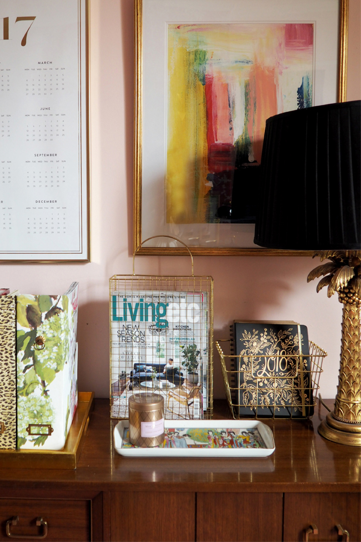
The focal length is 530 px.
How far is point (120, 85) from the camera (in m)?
1.301
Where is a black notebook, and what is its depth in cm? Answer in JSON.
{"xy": [271, 370], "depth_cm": 122.9}
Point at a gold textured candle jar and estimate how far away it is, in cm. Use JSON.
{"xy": [146, 419], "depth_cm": 108.4}
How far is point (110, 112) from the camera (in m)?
1.306
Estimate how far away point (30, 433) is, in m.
1.048
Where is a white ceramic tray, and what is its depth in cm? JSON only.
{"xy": [199, 451], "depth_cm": 106.8}
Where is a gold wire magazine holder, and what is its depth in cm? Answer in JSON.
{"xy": [163, 342], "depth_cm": 123.8}
